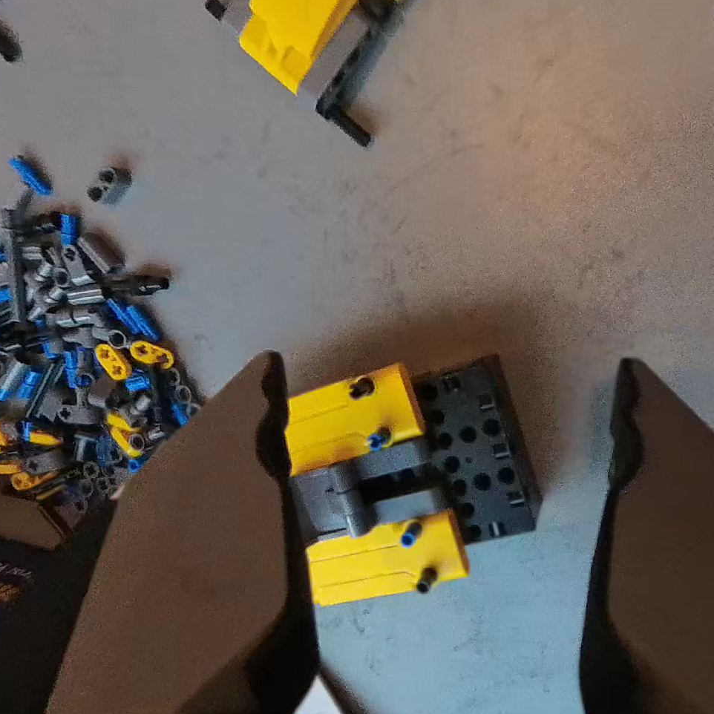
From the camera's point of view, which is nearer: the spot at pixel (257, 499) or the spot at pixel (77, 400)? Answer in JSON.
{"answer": "spot at pixel (257, 499)"}
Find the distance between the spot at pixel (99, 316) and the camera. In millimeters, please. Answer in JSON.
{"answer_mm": 251}
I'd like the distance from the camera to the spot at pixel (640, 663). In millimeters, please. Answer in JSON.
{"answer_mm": 60}
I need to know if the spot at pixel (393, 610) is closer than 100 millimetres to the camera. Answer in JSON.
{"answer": false}
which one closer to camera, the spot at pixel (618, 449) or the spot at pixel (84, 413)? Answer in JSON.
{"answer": "spot at pixel (618, 449)"}
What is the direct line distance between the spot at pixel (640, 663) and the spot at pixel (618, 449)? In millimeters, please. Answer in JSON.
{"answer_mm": 44}
